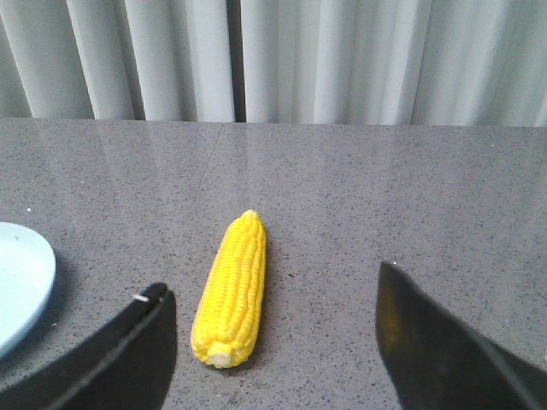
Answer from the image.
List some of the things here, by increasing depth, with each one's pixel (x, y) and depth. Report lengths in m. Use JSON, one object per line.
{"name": "yellow corn cob", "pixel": [225, 327], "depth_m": 0.304}
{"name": "light blue plate", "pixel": [27, 261], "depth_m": 0.418}

